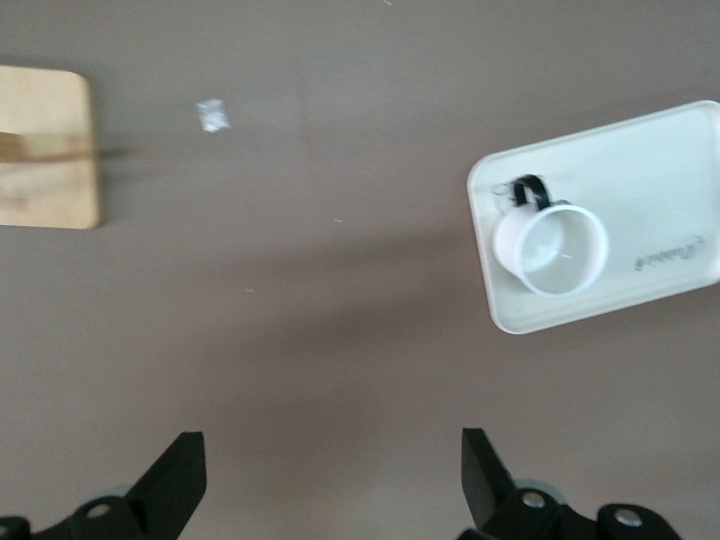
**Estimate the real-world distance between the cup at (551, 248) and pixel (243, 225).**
Approx. 0.363 m

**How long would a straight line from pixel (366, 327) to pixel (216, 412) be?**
Approx. 0.218 m

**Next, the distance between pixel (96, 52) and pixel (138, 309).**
Approx. 0.277 m

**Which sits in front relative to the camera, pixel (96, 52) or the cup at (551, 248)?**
Pixel (96, 52)

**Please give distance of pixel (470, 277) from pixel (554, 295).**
Approx. 0.100 m

